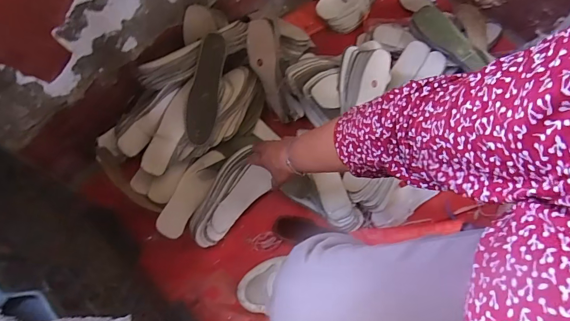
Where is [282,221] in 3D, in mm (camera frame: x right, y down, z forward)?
(-6, 126, 758)

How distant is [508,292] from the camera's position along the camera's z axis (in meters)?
0.227

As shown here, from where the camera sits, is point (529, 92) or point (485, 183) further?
point (485, 183)

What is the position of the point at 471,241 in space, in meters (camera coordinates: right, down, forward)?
(0.164, 0.071, 0.321)

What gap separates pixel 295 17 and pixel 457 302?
0.842m

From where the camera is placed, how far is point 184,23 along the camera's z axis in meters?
0.743

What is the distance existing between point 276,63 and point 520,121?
0.585 metres

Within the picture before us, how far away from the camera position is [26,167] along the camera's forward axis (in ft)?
1.569

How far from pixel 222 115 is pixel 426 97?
1.650 ft

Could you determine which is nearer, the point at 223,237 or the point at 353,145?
the point at 353,145

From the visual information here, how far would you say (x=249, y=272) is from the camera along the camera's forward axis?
697 mm

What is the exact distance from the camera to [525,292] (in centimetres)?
21.8

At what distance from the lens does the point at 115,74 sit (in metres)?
0.702

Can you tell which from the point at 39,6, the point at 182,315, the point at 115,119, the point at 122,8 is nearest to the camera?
the point at 39,6

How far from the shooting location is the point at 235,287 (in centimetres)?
70.9

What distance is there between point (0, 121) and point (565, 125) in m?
0.693

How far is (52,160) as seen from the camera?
0.710m

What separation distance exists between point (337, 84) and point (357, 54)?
3.10 inches

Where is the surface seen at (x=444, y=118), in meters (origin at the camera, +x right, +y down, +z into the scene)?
(0.131, -0.035, 0.301)

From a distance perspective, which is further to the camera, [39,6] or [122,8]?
[122,8]

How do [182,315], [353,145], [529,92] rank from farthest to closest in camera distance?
[182,315], [353,145], [529,92]

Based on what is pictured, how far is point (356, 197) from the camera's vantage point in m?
0.745

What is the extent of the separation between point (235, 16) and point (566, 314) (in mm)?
850
